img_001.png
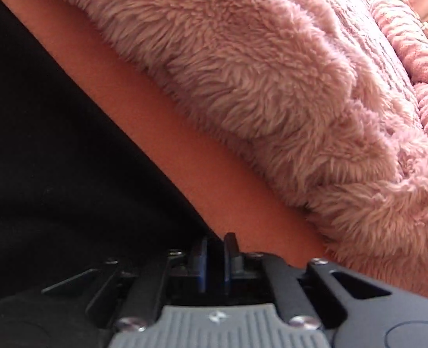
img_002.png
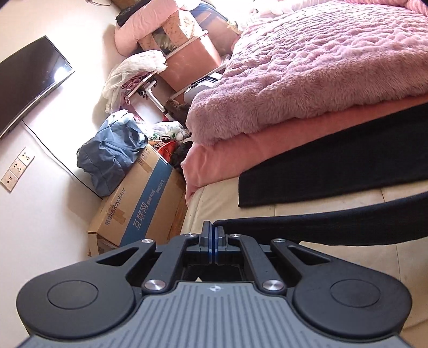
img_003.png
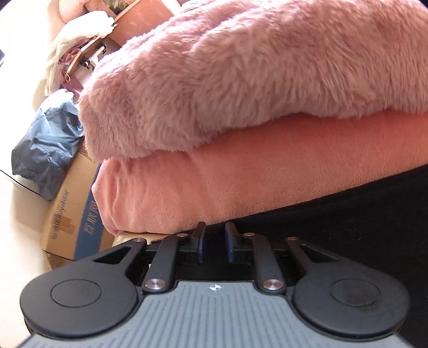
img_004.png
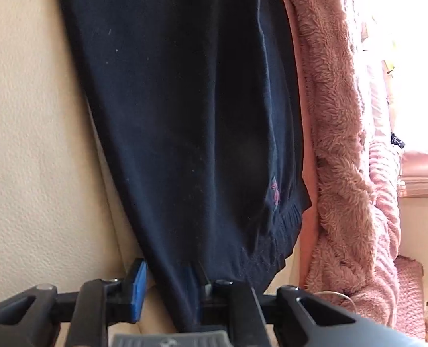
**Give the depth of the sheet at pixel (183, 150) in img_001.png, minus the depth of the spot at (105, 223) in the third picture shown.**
-0.128 m.

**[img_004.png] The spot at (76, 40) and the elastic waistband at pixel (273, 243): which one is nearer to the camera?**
The spot at (76, 40).

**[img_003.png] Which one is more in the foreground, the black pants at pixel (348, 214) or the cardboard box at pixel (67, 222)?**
The black pants.

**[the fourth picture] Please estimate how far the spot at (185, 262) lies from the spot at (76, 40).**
0.139 m.

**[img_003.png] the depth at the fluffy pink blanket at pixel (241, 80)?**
0.129 m.

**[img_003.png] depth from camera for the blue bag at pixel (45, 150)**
0.602 m.

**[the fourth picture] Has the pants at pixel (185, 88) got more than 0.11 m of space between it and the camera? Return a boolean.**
True

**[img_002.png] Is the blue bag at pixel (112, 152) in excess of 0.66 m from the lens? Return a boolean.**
True

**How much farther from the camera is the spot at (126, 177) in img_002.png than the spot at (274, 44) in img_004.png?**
0.676 m.

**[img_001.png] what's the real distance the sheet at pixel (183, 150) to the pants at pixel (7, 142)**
0.096 m.

